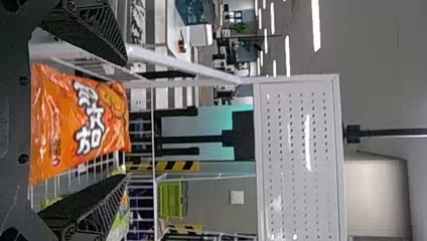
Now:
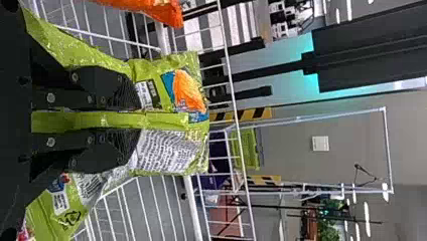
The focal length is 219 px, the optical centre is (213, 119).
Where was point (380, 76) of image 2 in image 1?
hidden
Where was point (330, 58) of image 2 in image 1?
[242, 137]
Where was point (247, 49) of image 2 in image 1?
[183, 114]
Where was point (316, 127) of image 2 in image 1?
[235, 182]
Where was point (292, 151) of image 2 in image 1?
[214, 202]
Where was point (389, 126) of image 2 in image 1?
hidden
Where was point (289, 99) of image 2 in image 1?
[215, 157]
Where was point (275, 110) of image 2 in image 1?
[202, 165]
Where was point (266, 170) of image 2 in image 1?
[189, 220]
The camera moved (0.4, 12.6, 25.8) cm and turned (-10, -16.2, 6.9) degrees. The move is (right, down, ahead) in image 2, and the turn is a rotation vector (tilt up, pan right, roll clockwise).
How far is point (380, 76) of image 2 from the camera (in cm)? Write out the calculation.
Same point in image 1: hidden, so can't triangulate
Depth ≈ 106.0 cm
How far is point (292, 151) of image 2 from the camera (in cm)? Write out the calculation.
Same point in image 1: (214, 202)
Lens distortion: small
Without the rotation = (214, 202) rotated by (10, 16.2, -6.9) degrees = (284, 159)
Disparity in x = 284 - 292 = -8 px, too small to triangulate
Depth ≈ 190.0 cm
